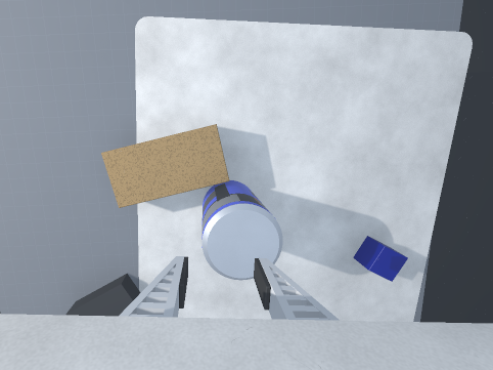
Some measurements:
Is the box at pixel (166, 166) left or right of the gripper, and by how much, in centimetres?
left 4.9 cm
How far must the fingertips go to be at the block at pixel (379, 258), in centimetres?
roughly 25.7 cm
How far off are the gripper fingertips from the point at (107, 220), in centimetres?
roughly 22.8 cm
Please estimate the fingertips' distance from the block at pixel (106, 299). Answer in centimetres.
roughly 23.9 cm
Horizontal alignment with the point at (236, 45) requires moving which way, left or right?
right
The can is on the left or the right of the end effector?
right
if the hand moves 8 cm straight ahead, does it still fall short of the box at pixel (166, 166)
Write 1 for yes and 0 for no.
1
